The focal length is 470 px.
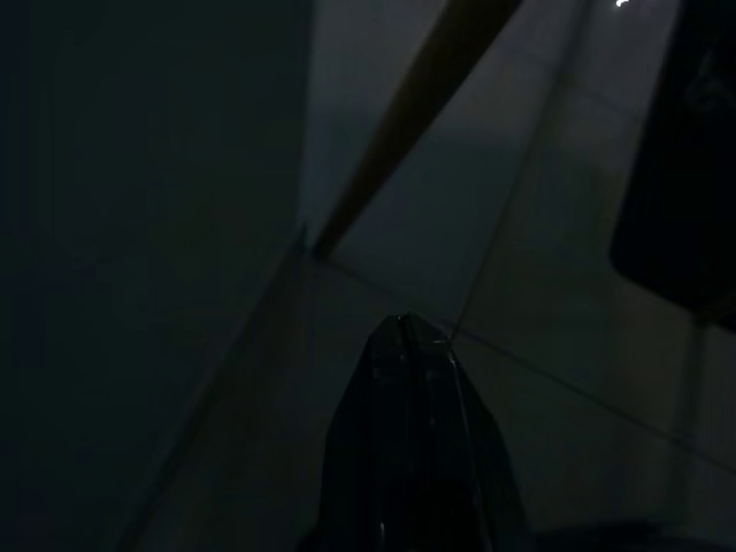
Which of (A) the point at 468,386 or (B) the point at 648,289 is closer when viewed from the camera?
(A) the point at 468,386

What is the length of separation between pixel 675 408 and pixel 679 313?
179mm

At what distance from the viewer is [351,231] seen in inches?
32.40

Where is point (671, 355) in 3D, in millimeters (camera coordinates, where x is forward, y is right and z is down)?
(847, 546, 153)

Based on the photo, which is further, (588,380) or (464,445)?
(588,380)

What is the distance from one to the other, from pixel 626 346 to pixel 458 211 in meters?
0.392

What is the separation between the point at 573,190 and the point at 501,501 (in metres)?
0.959

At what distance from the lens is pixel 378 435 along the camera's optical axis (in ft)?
0.238

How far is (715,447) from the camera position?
81.1 cm

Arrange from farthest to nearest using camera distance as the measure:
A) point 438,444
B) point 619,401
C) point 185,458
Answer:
point 619,401 > point 185,458 > point 438,444

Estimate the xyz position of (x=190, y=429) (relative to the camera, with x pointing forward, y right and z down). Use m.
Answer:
(0.640, -0.253, 0.217)

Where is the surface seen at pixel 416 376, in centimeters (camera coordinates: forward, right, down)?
(8.2, 0.8, 1.8)

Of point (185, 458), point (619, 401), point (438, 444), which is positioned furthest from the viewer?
point (619, 401)

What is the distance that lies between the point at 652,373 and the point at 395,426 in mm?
922

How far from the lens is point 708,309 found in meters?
0.860

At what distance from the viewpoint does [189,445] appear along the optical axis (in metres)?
0.646

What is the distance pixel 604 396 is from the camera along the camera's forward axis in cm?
80.7

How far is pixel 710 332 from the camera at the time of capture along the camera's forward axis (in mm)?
873

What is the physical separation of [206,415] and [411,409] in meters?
0.664

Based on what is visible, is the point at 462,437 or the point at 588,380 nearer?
the point at 462,437

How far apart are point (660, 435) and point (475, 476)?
3.007 feet

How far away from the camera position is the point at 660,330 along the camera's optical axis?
0.859 metres

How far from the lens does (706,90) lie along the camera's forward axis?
38.57 inches
